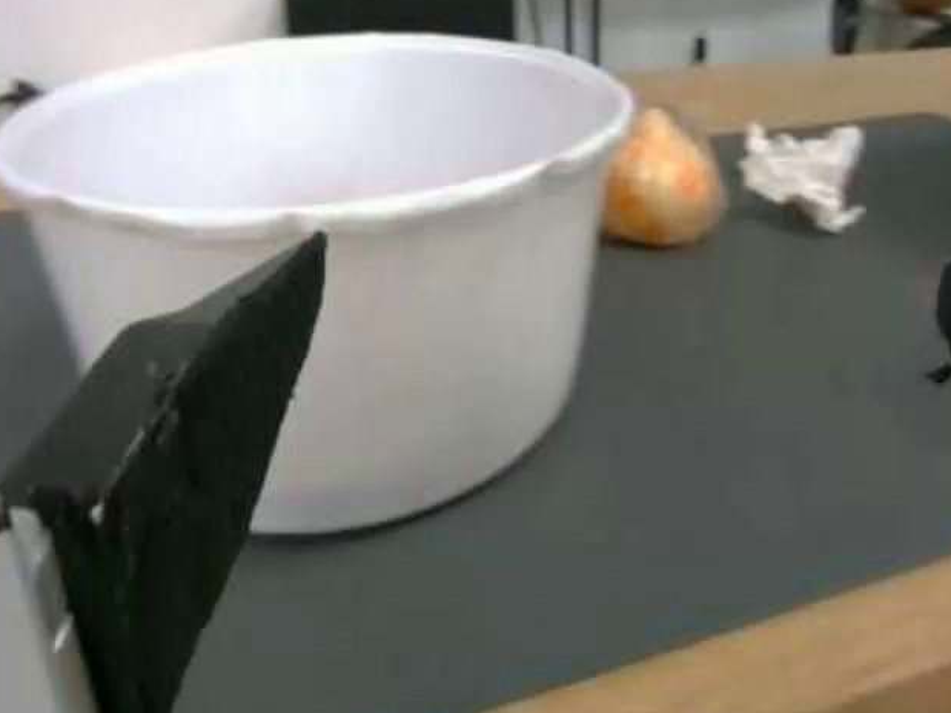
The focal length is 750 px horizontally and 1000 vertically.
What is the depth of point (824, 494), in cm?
26.4
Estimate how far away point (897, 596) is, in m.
0.228
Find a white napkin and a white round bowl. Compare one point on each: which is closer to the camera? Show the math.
White napkin: at (788, 169), depth ≈ 46.1 cm
White round bowl: at (446, 159), depth ≈ 37.4 cm
Compare the depths: 37.4 < 46.1
Closer: white round bowl
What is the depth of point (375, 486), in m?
0.229
